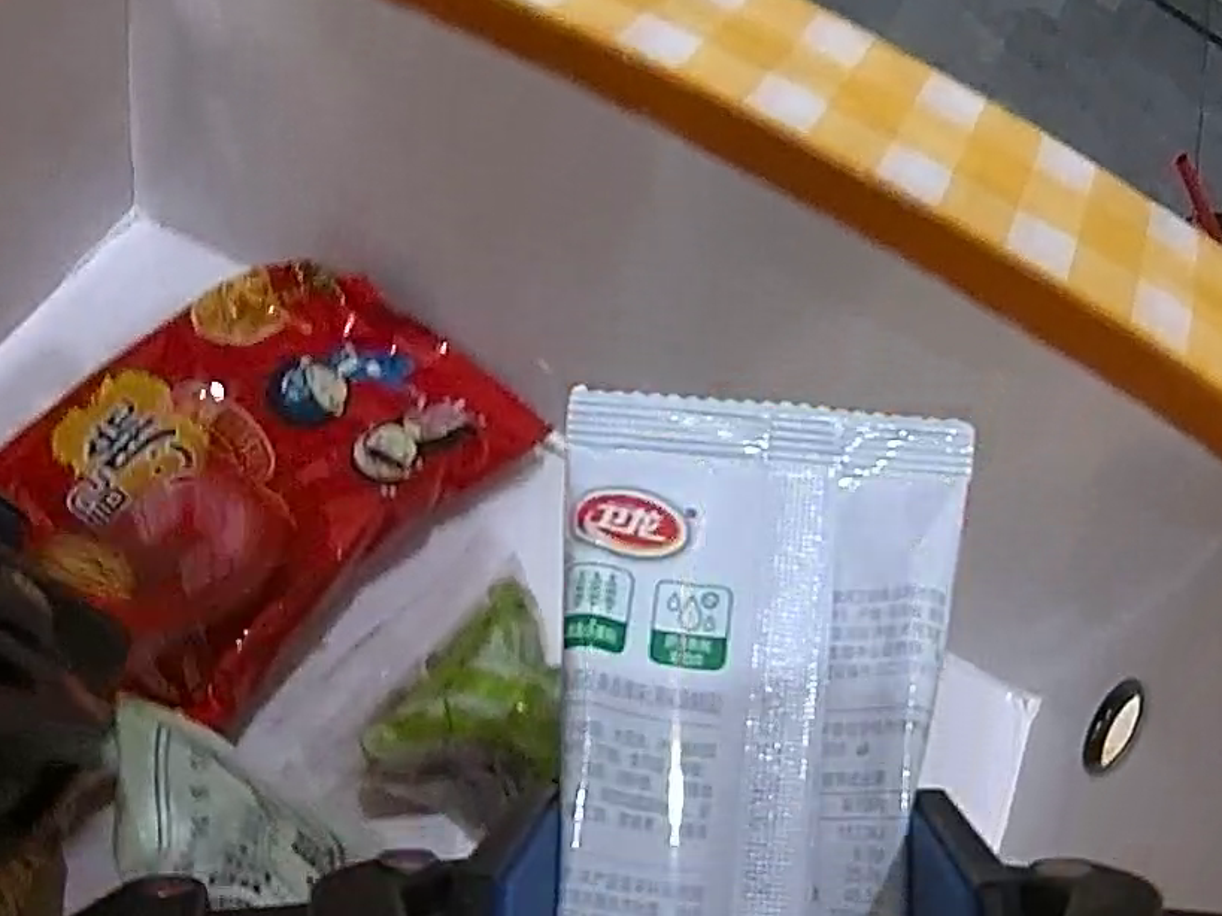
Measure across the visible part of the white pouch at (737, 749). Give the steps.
Physical span ≈ 4.6 cm
Opposite edges: (565, 739), (921, 761)
Apparent span = sqrt((921 - 565)^2 + (761 - 739)^2) = 357 px
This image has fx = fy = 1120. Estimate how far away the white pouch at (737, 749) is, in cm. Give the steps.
Depth = focal length * physical span / apparent span = 1120 * 4.6 / 357 = 14.4 cm
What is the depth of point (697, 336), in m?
0.24
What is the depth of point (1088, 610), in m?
0.26
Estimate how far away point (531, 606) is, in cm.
22.9
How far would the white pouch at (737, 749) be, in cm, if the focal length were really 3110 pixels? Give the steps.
Depth = focal length * physical span / apparent span = 3110 * 4.6 / 357 = 40.1 cm
